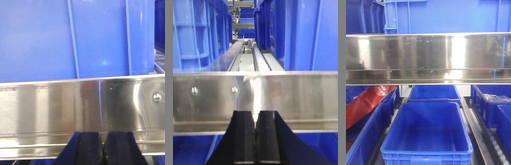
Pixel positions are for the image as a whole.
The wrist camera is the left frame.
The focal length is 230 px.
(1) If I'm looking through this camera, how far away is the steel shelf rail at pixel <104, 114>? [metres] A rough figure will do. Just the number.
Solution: 0.26
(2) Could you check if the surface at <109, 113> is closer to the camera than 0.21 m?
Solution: no
